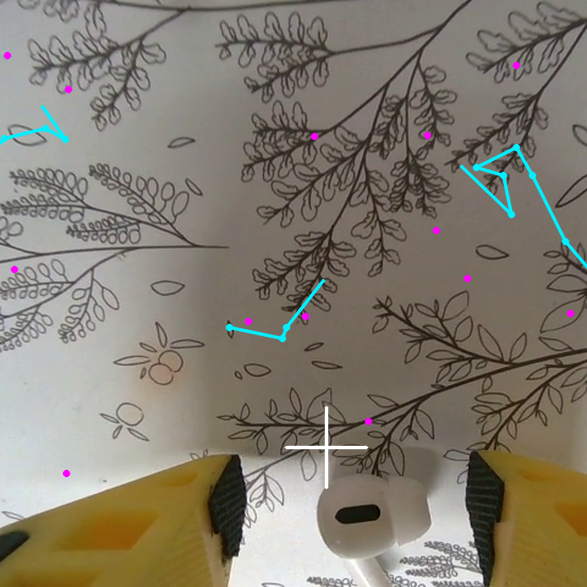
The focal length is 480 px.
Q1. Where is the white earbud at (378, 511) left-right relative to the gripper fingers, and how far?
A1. right by 4 millimeters

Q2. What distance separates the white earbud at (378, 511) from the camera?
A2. roughly 93 millimeters

